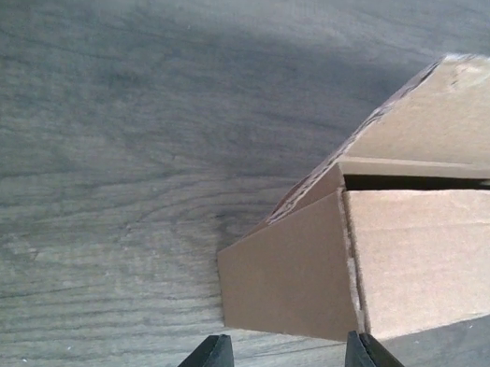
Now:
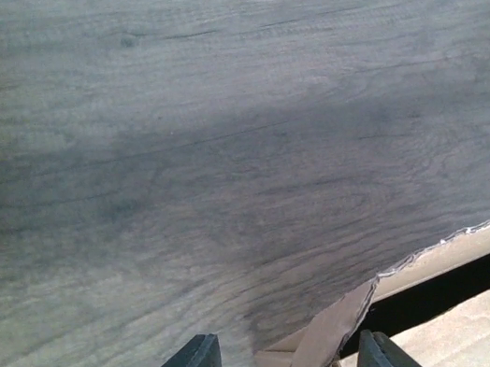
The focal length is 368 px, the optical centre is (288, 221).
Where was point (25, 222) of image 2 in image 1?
[14, 53]
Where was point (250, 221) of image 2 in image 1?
[243, 134]
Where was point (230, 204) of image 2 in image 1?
[228, 111]
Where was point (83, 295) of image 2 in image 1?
[61, 144]
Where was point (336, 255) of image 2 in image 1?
hidden
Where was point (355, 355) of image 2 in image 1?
[362, 192]
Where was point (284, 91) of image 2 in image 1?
[304, 31]
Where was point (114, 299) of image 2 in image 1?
[92, 158]
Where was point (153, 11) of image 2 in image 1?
out of view
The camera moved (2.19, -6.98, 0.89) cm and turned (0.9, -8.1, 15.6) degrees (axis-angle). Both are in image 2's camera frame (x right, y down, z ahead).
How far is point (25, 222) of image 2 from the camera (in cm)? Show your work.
Same point in image 1: (14, 53)
Lens distortion: small
Corrected for the turn = (14, 53) rotated by (-0.9, 8.1, -15.6) degrees = (59, 140)
Shift in y = 140 - 222 = -82 px
Pixels from centre = 140 - 221 = -81 px
Depth = (focal length * move down - pixels from centre * move ahead) / shift = (368 * (-6.98) - (-81) * 0.89) / (-82) = (-2568.64 - (-72.09)) / (-82) = -2496.55 / (-82) = 30.4 cm
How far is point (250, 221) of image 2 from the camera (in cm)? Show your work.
Same point in image 1: (243, 134)
Lens distortion: small
Corrected for the turn = (243, 134) rotated by (-0.9, 8.1, -15.6) degrees = (274, 149)
Shift in y = 149 - 221 = -72 px
Pixels from centre = 149 - 221 = -72 px
Depth = (focal length * move down - pixels from centre * move ahead) / shift = (368 * (-6.98) - (-72) * 0.89) / (-72) = (-2568.64 - (-64.08)) / (-72) = -2504.56 / (-72) = 34.8 cm
